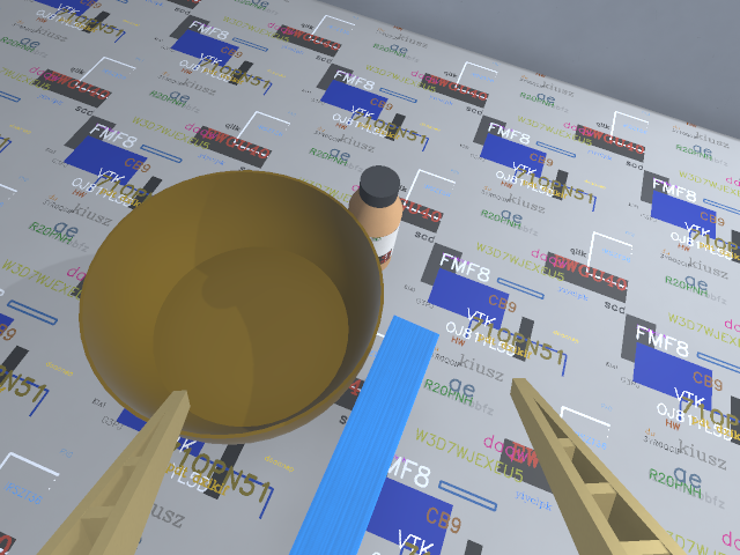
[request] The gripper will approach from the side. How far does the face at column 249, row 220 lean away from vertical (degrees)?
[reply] about 18°
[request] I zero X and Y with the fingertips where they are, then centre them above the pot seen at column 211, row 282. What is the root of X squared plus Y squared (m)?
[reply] about 0.135 metres
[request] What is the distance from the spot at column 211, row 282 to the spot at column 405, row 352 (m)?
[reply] about 0.216 metres
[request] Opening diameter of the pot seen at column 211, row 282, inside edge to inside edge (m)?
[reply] about 0.197 metres
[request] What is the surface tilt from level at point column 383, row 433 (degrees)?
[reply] about 0°
